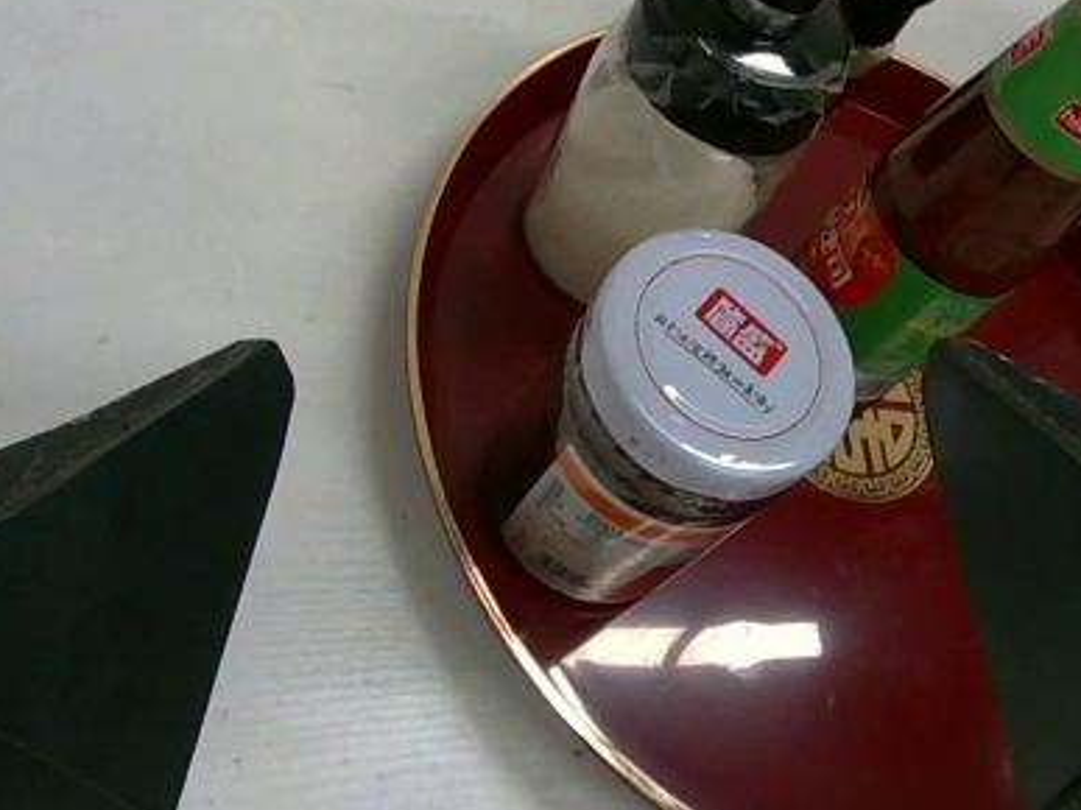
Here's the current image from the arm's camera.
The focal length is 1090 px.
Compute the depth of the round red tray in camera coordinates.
29.8 centimeters
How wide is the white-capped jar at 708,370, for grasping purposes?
5.3 centimeters
